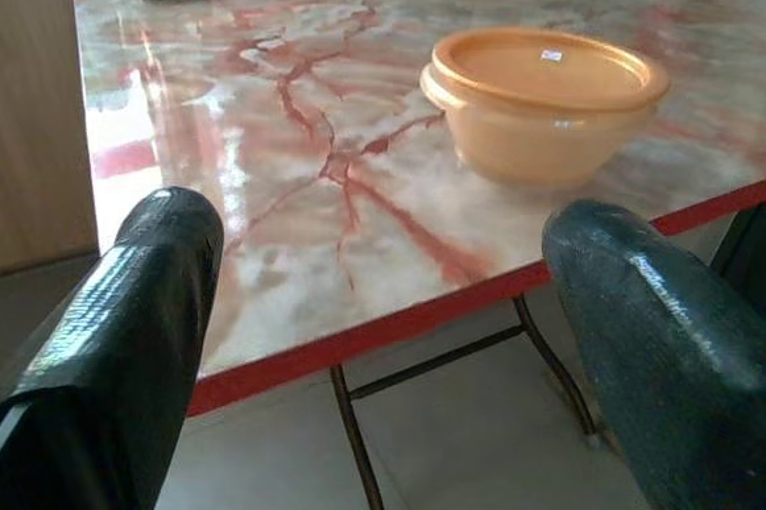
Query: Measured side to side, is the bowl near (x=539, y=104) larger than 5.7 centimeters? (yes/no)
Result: Yes
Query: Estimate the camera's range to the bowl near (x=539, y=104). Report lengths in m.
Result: 0.241
